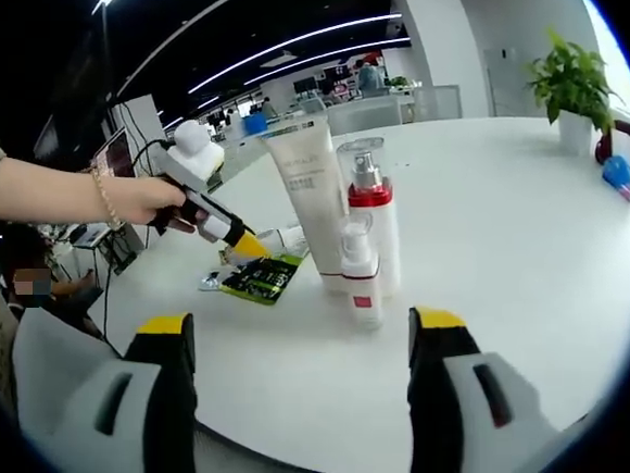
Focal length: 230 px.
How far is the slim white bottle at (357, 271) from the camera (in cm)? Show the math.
True size ≈ 2.7 cm
Edge pixels: (342, 273), (378, 270)
Size in the image = √((378 - 342)² + (273 - 270)²) = 36 px
Depth = focal length · true size / size in the image = 230 · 2.7 / 36 = 17.2 cm
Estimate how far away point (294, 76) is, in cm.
480.3
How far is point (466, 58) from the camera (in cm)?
155.1
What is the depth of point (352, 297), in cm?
17.6
